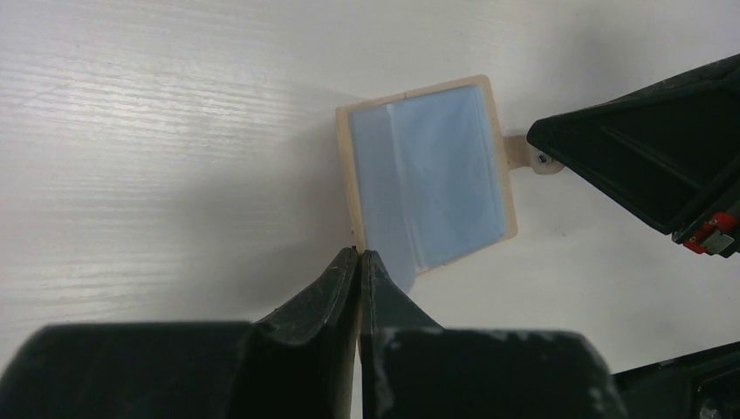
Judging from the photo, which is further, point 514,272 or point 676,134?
point 514,272

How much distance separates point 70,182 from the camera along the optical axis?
0.511ft

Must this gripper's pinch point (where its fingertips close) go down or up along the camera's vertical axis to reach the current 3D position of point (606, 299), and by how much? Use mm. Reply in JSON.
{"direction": "down", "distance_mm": 53}

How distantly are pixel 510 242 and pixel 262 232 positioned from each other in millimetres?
161

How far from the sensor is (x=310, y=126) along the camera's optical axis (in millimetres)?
192

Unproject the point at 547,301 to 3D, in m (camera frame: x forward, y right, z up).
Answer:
(0.277, 0.127, -0.064)

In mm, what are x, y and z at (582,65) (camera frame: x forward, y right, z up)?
(261, 144, 104)

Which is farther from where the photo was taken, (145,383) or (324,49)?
(324,49)

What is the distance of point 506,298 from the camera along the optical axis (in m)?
0.260

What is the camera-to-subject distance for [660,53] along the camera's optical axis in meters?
0.292

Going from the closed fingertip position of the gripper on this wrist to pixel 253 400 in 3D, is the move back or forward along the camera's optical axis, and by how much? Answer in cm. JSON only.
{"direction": "back", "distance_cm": 11.4}

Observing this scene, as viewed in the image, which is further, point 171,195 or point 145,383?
point 171,195

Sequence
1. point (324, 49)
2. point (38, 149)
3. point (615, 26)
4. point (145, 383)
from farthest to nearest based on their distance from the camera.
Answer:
point (615, 26)
point (324, 49)
point (38, 149)
point (145, 383)

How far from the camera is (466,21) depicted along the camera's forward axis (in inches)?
8.67

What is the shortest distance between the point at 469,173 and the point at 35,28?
203mm

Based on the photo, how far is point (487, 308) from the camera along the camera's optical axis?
255mm

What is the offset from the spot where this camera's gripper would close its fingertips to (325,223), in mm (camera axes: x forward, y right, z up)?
(53, -22, 12)

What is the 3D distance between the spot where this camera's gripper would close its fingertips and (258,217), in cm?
6.7

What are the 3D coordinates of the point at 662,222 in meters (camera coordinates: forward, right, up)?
(0.167, 0.128, -0.004)

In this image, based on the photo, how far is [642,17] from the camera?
279 mm

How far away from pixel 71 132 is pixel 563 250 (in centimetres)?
29.6

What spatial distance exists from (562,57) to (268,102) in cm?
19.8

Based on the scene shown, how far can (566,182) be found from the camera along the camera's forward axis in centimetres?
26.9

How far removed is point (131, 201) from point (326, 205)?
0.293 feet

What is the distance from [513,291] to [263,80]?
20.6 cm

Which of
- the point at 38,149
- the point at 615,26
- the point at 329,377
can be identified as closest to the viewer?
the point at 329,377

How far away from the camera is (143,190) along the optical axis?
6.56 inches
